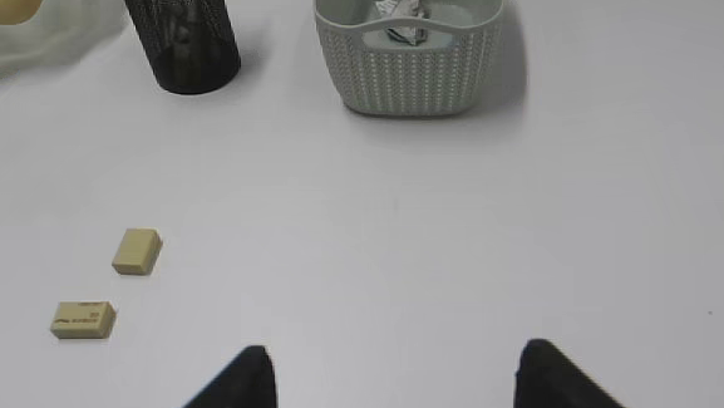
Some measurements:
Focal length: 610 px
range to the erasers at (136, 251) (cm): 42.1
lateral move to align with the erasers at (136, 251) (cm; count right as positive): -17.3
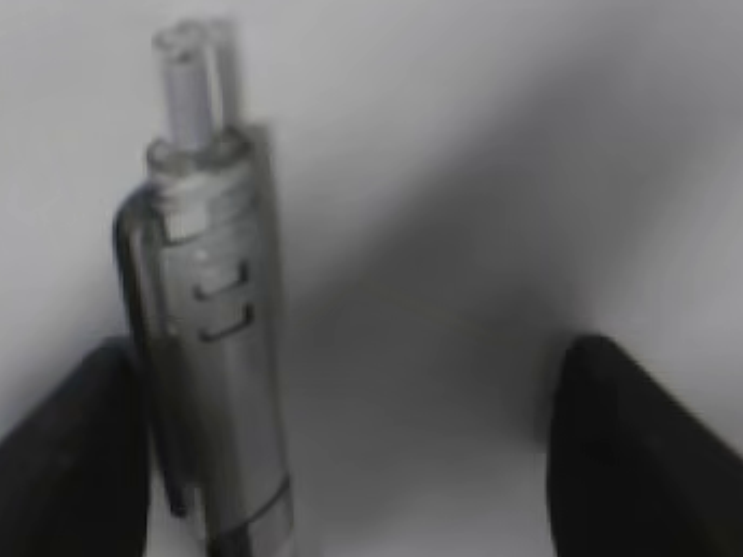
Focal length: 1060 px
range to the pen at (221, 443) (cm): 11.3
lateral move to align with the pen at (221, 443) (cm; count right as positive): -1.4
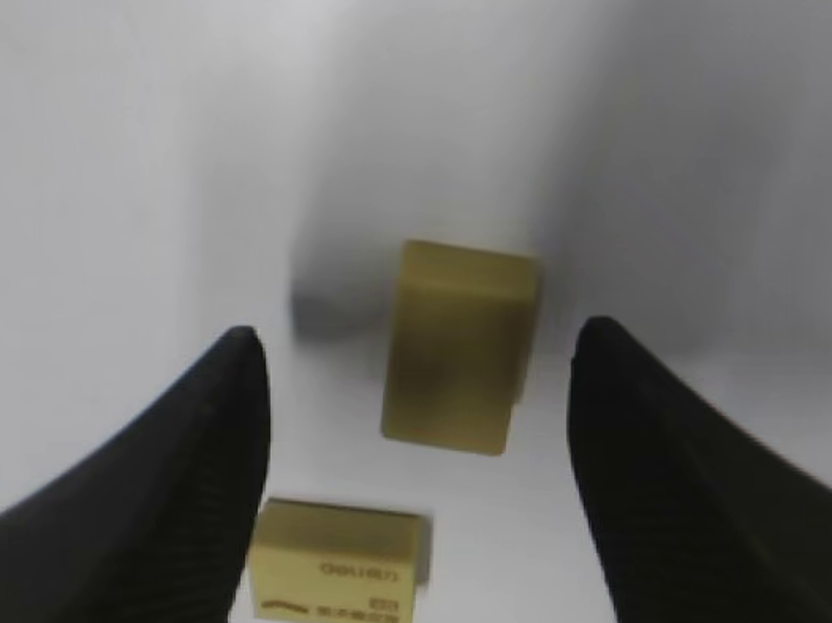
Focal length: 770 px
range to the printed eraser at (342, 565) (cm): 14.6
lateral move to align with the printed eraser at (342, 565) (cm; count right as positive): -1.5
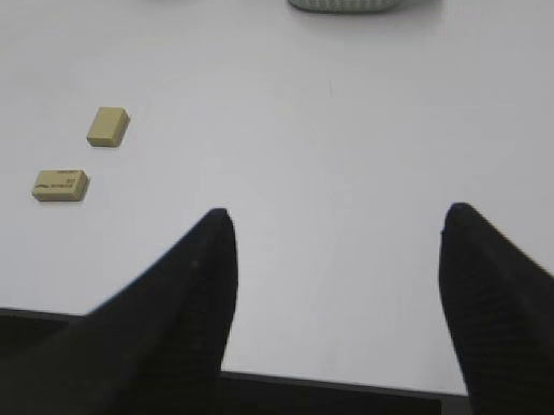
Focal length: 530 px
range to the erasers at (60, 186) (cm): 38.6
lateral move to align with the erasers at (60, 186) (cm; positive means right): -19.9
